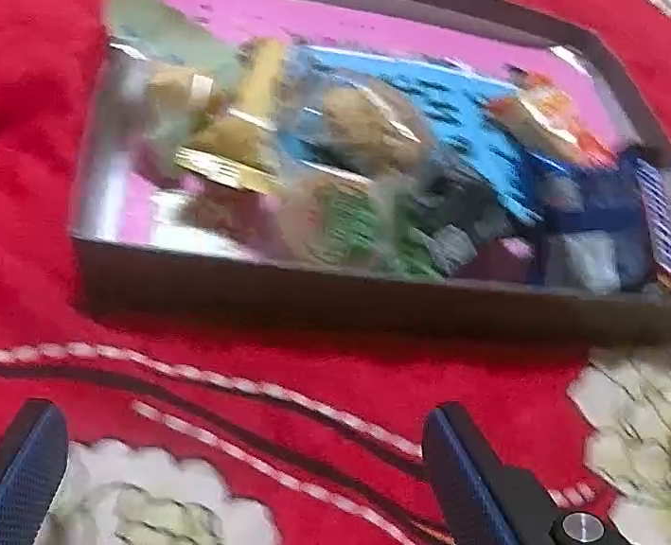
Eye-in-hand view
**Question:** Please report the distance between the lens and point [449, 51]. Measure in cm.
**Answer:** Close to 33.6 cm.

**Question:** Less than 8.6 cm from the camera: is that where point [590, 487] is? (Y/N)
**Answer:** N

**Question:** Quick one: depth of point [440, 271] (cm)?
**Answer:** Looks like 20.9 cm.

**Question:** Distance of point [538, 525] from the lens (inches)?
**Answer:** I'd say 3.2 in.

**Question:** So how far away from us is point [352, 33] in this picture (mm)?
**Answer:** I'd say 316 mm.

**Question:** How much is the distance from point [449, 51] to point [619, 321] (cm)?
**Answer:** Around 19.6 cm, point to point.

